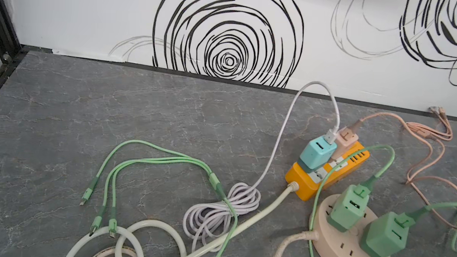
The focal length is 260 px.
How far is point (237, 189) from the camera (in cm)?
37.0
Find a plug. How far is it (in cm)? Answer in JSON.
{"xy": [350, 205], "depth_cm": 31.5}
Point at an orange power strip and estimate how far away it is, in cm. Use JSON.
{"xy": [296, 175], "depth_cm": 39.1}
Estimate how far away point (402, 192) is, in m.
0.448
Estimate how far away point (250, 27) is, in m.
0.514
